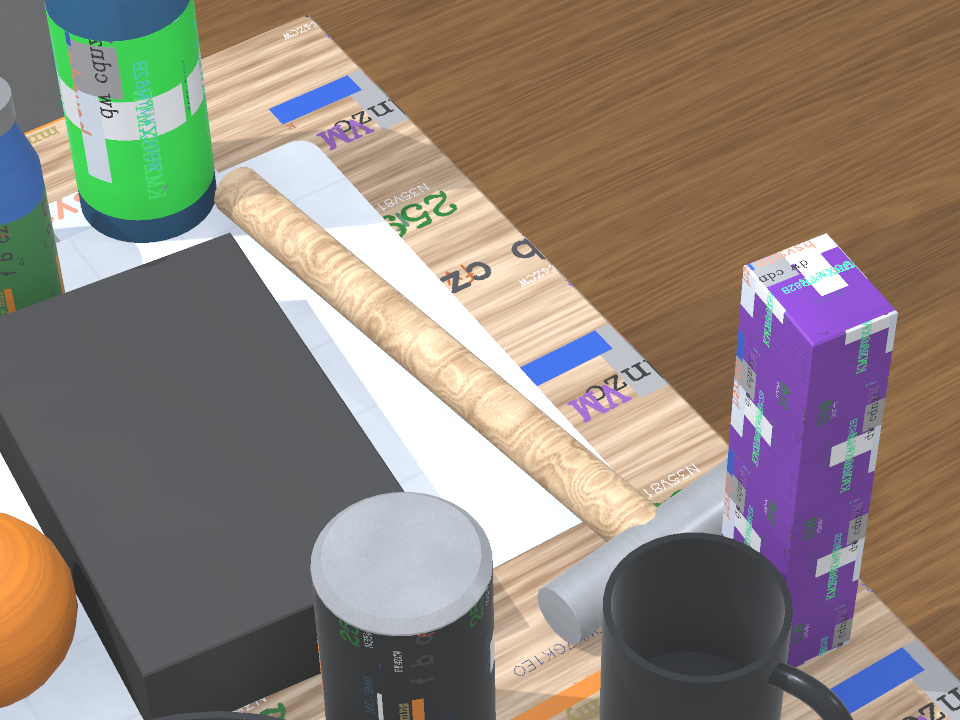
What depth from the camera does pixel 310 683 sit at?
1034 millimetres

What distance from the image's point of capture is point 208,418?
107.2 cm

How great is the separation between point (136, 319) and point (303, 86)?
0.726ft

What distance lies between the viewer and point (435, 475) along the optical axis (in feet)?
3.638

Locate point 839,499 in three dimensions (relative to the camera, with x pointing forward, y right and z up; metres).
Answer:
(0.966, 0.136, -0.053)

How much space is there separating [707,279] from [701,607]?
1.103 meters

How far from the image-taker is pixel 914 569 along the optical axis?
1890 millimetres

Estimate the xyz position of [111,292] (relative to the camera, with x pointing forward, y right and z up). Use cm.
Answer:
(112.4, -16.2, 3.0)

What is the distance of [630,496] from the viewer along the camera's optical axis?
1066 mm

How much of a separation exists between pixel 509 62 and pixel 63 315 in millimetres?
1223

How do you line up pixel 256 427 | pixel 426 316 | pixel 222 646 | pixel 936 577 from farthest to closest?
pixel 936 577, pixel 426 316, pixel 256 427, pixel 222 646

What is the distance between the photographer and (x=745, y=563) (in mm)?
985

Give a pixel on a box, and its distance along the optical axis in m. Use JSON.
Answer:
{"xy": [808, 429], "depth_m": 0.925}

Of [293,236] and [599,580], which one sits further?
[293,236]

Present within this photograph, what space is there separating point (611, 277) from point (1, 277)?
3.378ft

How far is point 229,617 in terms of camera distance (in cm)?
100.0

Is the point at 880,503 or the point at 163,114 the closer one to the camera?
the point at 163,114

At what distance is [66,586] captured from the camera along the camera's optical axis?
39.65 inches
